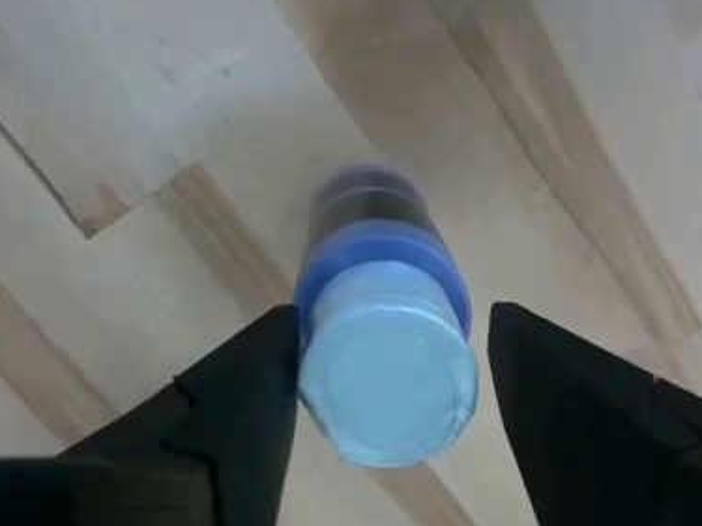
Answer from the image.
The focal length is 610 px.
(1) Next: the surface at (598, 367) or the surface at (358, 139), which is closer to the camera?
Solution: Should be the surface at (598, 367).
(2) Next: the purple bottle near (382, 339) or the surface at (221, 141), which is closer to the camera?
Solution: Should be the purple bottle near (382, 339).
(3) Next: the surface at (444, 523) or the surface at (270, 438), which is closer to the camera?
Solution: Should be the surface at (270, 438).
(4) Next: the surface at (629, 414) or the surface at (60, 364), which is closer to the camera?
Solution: Should be the surface at (629, 414).
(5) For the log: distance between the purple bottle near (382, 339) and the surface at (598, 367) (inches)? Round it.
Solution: It comes to 1 inch.
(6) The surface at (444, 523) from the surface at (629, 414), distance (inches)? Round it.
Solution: roughly 7 inches
